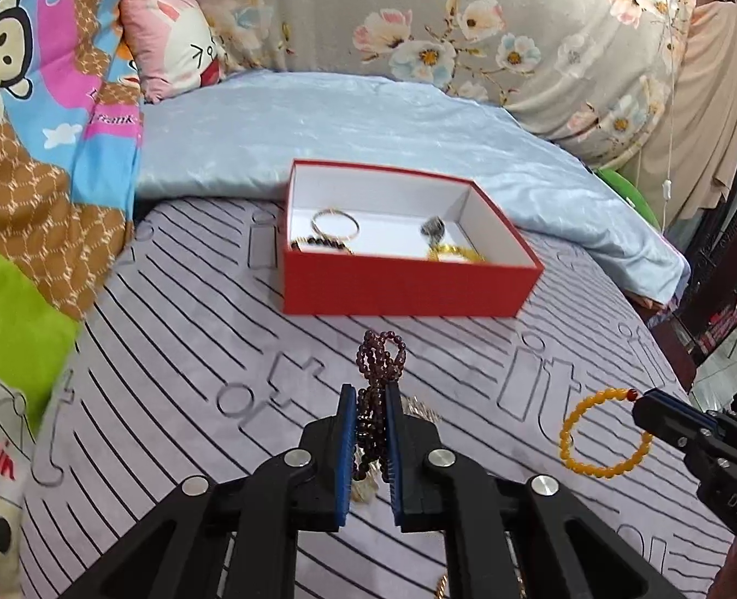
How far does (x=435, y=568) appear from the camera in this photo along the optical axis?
14.9cm

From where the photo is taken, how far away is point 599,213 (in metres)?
0.60

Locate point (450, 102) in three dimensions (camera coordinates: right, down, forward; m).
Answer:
(0.276, -0.663, 0.967)

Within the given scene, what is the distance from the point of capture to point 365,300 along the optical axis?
27.2 cm

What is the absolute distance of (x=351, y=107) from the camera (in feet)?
2.35

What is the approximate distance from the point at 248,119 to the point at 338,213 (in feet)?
1.04

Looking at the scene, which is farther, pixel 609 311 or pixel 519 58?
pixel 519 58

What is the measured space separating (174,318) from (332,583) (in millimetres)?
226

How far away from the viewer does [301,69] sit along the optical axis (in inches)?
36.04

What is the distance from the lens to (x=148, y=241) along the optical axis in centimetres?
30.4

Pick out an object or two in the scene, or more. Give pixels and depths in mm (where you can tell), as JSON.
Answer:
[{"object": "dark garnet bead strand", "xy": [380, 366]}, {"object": "bed", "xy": [205, 345], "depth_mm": 232}]

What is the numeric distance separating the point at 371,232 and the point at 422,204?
0.288 feet

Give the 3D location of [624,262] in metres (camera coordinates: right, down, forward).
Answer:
(0.492, -0.073, 0.506)

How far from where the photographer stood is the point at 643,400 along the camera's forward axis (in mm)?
133

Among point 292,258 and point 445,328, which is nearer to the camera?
point 292,258

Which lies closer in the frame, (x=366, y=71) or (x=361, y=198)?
(x=361, y=198)

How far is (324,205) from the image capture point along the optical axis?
1.313 ft
